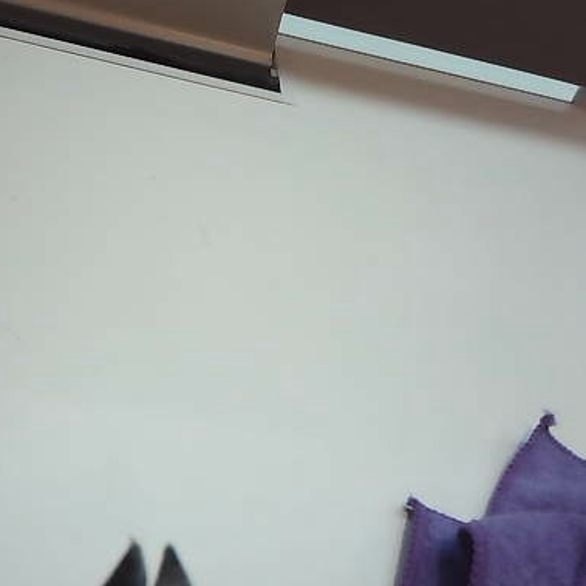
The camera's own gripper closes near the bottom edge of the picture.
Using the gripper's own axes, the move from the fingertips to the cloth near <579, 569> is 13 centimeters right, 12 centimeters down and 10 centimeters forward.
